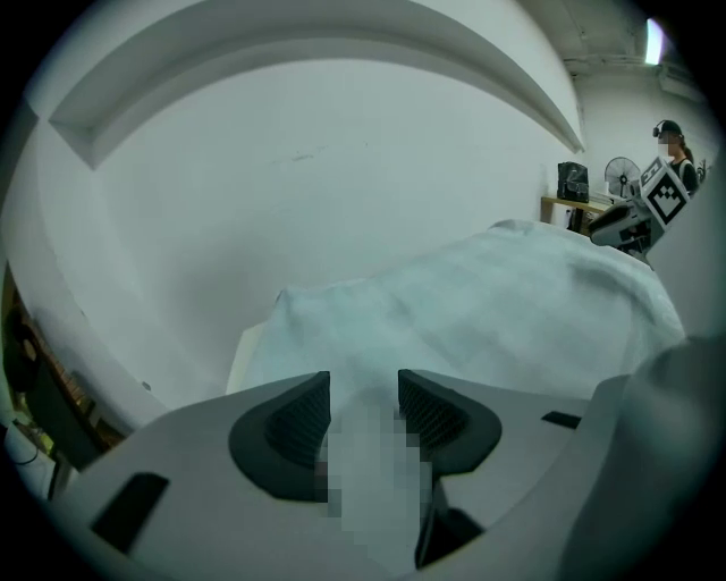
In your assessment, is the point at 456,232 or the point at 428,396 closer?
the point at 428,396

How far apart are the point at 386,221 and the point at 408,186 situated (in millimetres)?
136

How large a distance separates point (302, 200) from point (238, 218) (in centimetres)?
16.0

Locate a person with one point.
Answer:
(677, 153)

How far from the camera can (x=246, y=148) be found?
0.916 ft

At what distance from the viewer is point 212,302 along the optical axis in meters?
0.378

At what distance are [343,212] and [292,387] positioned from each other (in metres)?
0.444

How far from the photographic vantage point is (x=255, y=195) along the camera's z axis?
334 millimetres

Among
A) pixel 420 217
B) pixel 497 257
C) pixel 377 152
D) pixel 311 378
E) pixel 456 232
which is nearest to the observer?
pixel 311 378

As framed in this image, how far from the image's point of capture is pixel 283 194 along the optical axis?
0.358m

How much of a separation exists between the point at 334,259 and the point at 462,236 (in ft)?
1.791

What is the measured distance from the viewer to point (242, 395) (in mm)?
56

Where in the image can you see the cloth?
(475, 306)

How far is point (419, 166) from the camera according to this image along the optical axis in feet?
1.501

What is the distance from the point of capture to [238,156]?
11.00 inches

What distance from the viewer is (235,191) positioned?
310mm

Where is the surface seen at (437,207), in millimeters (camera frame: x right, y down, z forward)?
(259, -290, 542)

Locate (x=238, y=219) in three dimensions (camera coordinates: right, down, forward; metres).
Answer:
(-0.298, -0.166, 0.338)

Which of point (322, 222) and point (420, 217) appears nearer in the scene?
point (322, 222)

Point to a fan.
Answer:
(619, 177)
